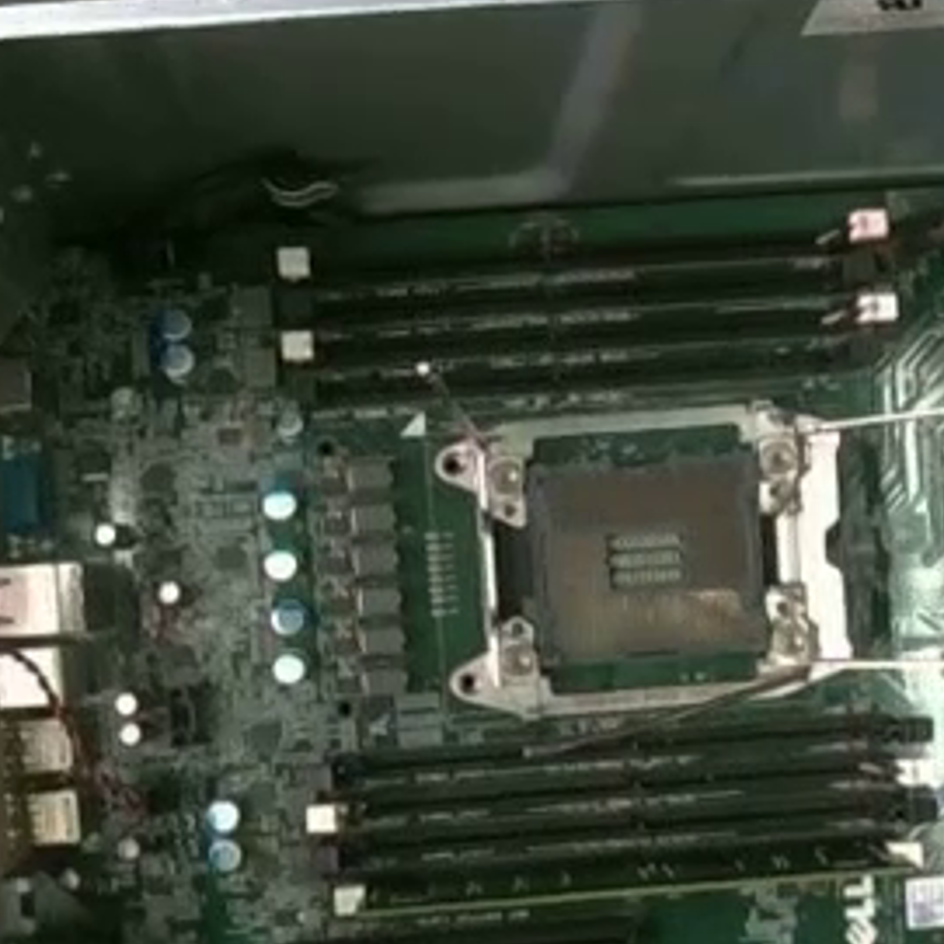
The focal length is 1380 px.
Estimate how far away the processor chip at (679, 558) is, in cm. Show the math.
Actual size ≈ 5.9 cm
Endpoints: (535, 566), (765, 554)
Size in pixels = √((765 − 535)² + (566 − 554)²) = 230 px
Distance from the camera = focal length × actual size ÷ size in pixels = 1380 × 5.9 ÷ 230 = 35.4 cm
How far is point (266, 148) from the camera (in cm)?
29.8
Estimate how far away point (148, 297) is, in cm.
34.8
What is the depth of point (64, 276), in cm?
34.8
